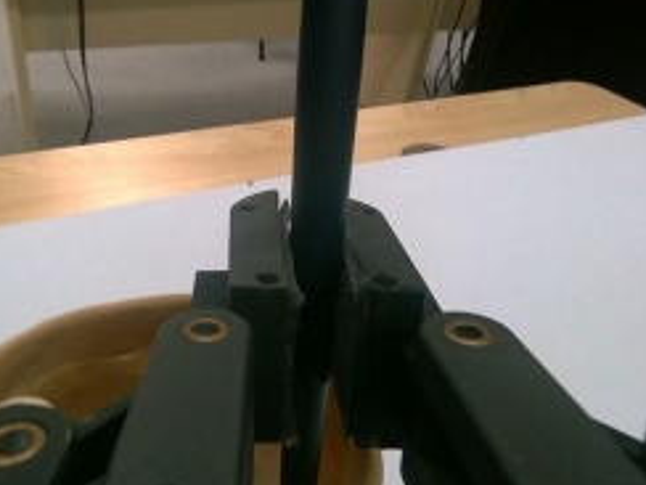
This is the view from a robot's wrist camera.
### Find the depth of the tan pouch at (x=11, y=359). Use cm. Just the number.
9.2

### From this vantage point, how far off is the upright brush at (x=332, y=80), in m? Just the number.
0.079

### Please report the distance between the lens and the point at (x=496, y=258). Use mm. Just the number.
285

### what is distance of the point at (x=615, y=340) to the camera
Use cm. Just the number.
25.3

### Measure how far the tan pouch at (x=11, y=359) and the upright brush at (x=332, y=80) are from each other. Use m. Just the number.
0.070

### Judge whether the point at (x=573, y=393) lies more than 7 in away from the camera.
yep

